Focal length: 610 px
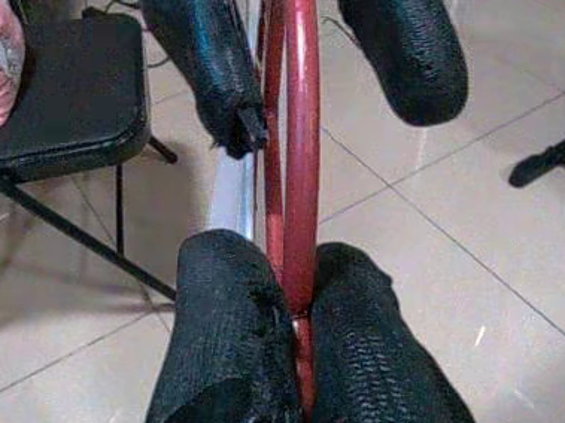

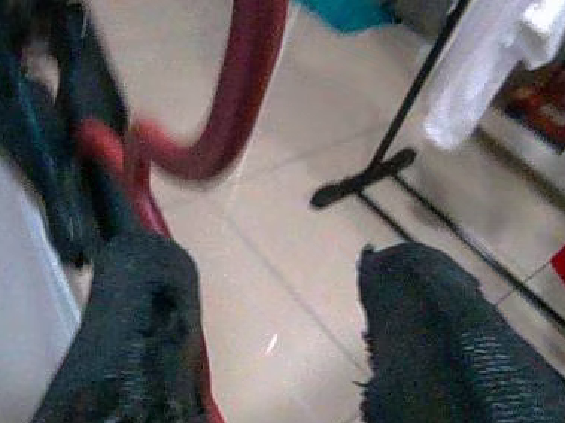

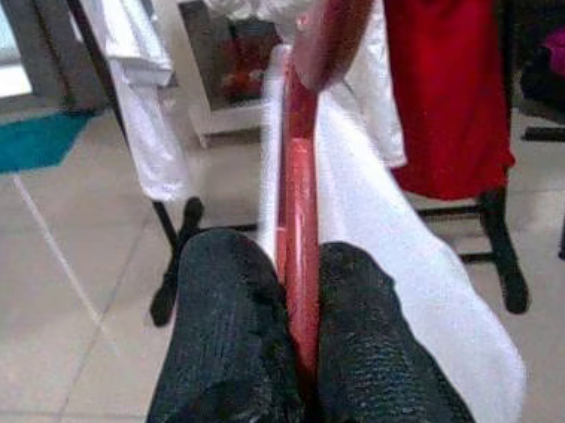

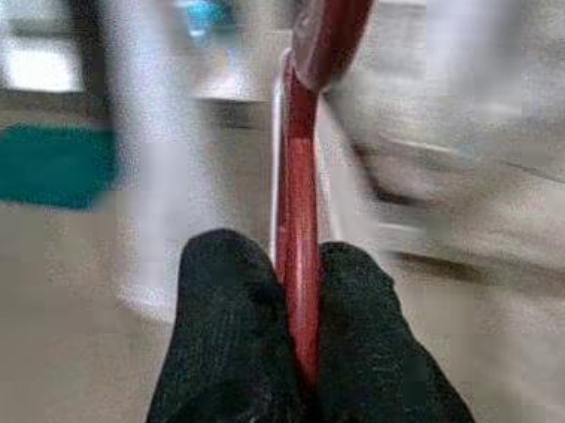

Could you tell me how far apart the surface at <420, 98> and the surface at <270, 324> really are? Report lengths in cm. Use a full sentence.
The real-world distance between the surface at <420, 98> and the surface at <270, 324> is approximately 29 centimeters.
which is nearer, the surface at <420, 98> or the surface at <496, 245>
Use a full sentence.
Out of the surface at <420, 98> and the surface at <496, 245>, closest to the camera is the surface at <420, 98>.
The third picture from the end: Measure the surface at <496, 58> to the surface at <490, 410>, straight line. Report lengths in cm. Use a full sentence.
In the real scene, the surface at <496, 58> and the surface at <490, 410> are separated by 99 centimeters, point to point.
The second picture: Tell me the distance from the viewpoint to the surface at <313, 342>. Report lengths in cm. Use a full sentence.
The camera sees the surface at <313, 342> at a depth of 105 centimeters.
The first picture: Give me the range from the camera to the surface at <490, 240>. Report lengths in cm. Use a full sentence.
Looking through the camera, the surface at <490, 240> is about 112 centimeters away.
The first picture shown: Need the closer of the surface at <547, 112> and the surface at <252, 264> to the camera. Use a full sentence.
Out of the surface at <547, 112> and the surface at <252, 264>, closest to the camera is the surface at <252, 264>.
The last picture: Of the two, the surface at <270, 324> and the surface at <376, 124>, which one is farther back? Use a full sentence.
Comparing the surface at <376, 124> and the surface at <270, 324>, the more distant object is the surface at <376, 124>.
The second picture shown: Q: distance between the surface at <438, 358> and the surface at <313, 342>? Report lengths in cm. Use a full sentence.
Going straight from the surface at <438, 358> to the surface at <313, 342> covers 100 centimeters.
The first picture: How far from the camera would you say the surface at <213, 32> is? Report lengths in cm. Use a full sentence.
The surface at <213, 32> sits 11 centimeters from the camera.
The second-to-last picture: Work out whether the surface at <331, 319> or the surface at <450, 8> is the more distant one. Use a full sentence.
In terms of distance to the camera, between the surface at <331, 319> and the surface at <450, 8> the larger belongs to the surface at <450, 8>.
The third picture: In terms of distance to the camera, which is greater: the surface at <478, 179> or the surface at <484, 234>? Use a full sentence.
Between the surface at <484, 234> and the surface at <478, 179>, the one that lies farther from the camera is the surface at <484, 234>.
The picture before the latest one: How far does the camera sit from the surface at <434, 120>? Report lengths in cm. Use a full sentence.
The surface at <434, 120> appears at a camera distance of 85 centimeters.
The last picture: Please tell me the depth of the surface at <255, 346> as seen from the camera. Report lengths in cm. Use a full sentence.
The distance from the camera to the surface at <255, 346> comes out to 7 centimeters.
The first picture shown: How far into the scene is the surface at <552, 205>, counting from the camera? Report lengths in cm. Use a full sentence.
The picture puts the surface at <552, 205> at a depth of 118 centimeters.
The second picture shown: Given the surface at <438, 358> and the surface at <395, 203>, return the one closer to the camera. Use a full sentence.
Measured from the camera, the closer of the surface at <438, 358> and the surface at <395, 203> is the surface at <438, 358>.
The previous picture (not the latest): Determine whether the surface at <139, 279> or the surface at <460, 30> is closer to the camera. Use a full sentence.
Of the surface at <460, 30> and the surface at <139, 279>, the one nearer the lens is the surface at <460, 30>.
